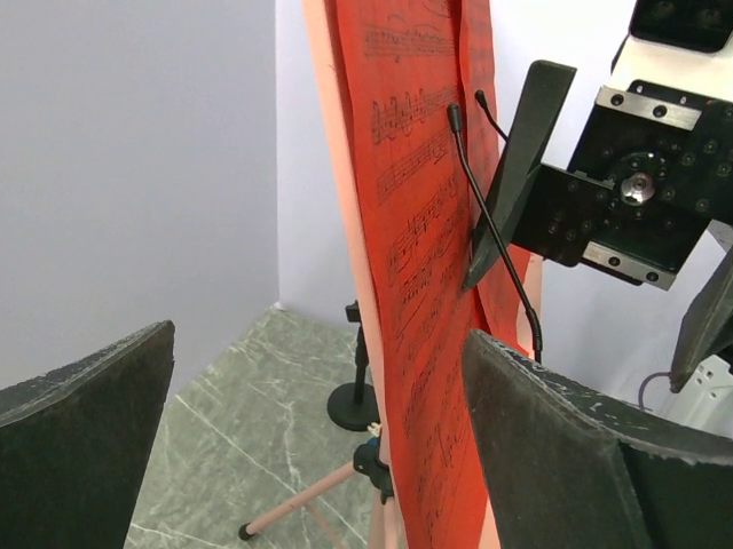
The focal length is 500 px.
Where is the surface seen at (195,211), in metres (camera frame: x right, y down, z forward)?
(-0.287, -0.106, 0.812)

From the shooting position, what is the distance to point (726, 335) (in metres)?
0.22

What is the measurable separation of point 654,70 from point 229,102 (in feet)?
2.32

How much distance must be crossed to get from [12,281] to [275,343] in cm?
55.7

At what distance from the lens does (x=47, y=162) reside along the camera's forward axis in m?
0.55

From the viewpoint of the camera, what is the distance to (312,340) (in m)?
1.06

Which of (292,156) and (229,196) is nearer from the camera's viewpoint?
(229,196)

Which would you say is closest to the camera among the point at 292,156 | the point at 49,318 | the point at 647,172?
the point at 647,172

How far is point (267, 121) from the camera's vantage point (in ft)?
3.09

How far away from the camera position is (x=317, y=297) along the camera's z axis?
3.705ft

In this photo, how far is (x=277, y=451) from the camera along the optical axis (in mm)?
799

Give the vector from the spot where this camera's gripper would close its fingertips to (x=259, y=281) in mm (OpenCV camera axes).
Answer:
(-220, -2, 923)

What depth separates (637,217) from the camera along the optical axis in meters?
0.27

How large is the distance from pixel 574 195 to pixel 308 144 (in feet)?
2.50

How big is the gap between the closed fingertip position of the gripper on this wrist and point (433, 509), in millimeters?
88

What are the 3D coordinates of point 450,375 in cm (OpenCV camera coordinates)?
(3.6, 4.4, 21.6)

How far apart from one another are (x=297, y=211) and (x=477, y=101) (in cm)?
79.2

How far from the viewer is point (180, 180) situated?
0.76 meters

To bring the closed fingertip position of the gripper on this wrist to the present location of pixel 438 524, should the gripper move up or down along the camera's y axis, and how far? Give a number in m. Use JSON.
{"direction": "down", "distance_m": 0.077}

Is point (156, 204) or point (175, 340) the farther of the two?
point (175, 340)

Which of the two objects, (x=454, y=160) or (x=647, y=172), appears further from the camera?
(x=647, y=172)

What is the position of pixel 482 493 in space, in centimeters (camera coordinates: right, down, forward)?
(5.9, 11.3, 25.6)

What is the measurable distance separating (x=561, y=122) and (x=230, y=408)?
0.73 metres

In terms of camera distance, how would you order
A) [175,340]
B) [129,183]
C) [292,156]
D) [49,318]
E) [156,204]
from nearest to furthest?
[49,318], [129,183], [156,204], [175,340], [292,156]

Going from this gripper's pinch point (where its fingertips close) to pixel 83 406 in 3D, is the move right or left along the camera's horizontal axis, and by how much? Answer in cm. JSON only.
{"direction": "left", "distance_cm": 4.0}

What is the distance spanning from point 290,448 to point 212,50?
25.47 inches

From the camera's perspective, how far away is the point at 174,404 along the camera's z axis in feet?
2.79
